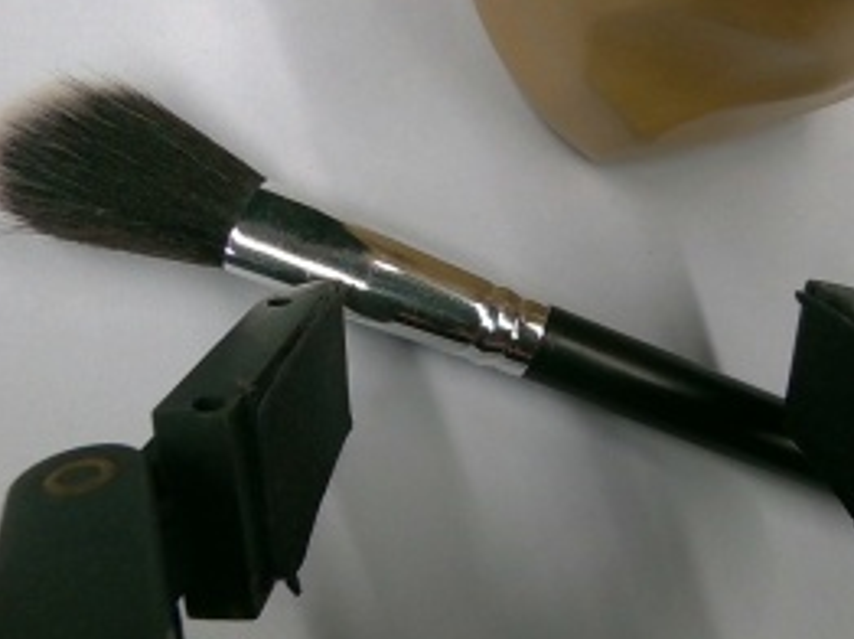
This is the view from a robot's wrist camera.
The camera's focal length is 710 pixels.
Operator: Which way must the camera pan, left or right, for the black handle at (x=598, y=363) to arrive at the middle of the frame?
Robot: right
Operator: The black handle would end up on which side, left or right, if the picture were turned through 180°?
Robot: left
